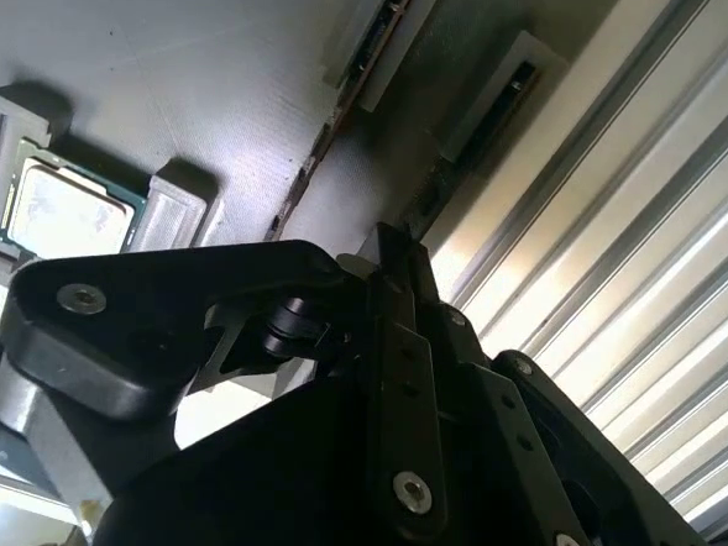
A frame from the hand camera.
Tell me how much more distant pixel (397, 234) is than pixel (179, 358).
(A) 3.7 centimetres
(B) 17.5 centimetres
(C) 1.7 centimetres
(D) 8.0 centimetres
D
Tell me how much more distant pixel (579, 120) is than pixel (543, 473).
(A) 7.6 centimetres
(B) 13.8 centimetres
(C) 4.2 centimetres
A
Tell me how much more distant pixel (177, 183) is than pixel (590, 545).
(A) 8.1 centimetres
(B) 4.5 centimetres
A
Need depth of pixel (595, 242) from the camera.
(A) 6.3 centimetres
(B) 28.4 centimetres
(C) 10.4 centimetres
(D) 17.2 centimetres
D
